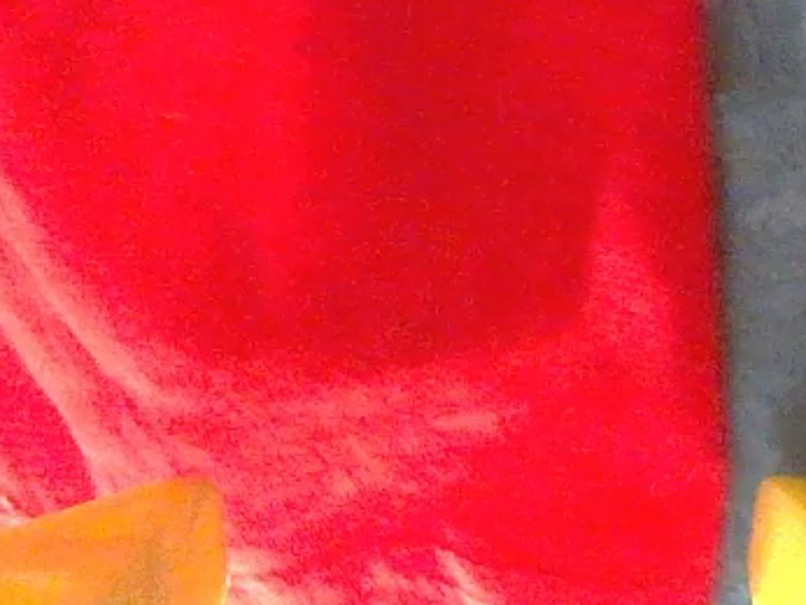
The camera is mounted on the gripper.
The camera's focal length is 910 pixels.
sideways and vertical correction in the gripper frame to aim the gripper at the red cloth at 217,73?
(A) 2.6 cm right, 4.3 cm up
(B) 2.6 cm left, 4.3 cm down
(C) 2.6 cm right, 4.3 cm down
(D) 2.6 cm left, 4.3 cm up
D
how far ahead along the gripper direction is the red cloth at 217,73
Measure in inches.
0.6 in
